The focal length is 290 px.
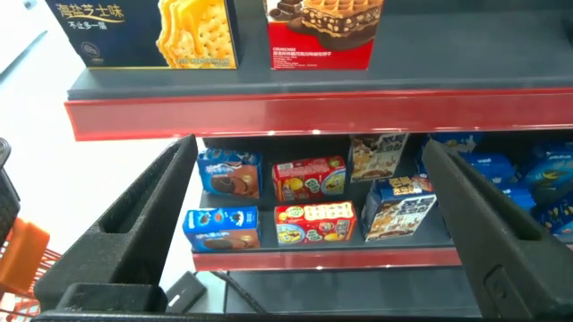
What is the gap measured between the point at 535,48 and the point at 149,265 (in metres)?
0.417

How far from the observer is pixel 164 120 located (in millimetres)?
285

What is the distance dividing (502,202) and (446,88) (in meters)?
0.237

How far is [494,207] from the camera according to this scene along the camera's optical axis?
7.7 cm

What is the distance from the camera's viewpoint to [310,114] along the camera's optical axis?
0.922 feet

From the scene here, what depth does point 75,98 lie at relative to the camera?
282 mm

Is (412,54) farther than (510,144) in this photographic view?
No

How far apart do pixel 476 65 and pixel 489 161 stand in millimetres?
346

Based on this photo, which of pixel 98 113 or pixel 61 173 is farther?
pixel 61 173

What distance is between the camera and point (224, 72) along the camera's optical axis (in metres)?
0.289

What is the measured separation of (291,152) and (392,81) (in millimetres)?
397

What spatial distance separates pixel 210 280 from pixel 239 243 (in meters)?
0.518

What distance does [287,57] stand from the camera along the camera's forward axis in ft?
0.912

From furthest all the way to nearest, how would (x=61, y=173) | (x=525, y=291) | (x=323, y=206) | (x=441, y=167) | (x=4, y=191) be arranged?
(x=61, y=173), (x=323, y=206), (x=4, y=191), (x=441, y=167), (x=525, y=291)

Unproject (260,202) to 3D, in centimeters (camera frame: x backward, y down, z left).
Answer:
(-65.0, 8.4, 5.8)

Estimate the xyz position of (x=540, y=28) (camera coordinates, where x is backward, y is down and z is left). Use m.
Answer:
(-0.345, -0.162, -0.301)

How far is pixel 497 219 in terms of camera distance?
0.236 ft

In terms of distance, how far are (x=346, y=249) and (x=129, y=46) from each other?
19.41 inches

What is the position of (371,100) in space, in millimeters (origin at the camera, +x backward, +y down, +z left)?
(-277, -61, -80)

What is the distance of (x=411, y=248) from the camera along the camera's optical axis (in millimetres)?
578

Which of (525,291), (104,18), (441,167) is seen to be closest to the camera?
(525,291)

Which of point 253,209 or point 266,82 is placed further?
point 253,209

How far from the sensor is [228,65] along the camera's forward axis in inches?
11.38
